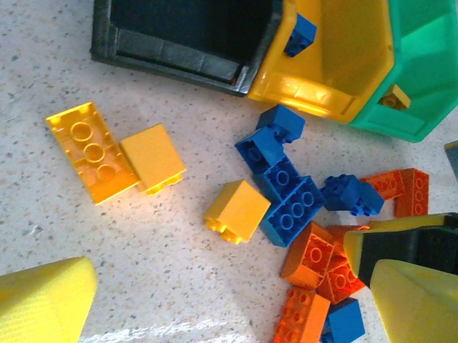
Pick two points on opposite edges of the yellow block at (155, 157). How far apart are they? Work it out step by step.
Physical span ≈ 3.2 cm
Edges: (133, 168), (175, 149)
Span in the image = √((175 - 133)² + (168 - 149)²) = 46 px
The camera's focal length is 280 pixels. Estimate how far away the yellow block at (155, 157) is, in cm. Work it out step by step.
Depth = focal length × physical span / span in the image = 280 × 3.2 / 46 = 19.5 cm
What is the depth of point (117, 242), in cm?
20.3
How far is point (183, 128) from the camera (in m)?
0.24
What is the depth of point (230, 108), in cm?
26.0
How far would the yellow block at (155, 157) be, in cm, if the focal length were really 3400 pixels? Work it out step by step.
Depth = focal length × physical span / span in the image = 3400 × 3.2 / 46 = 236.5 cm
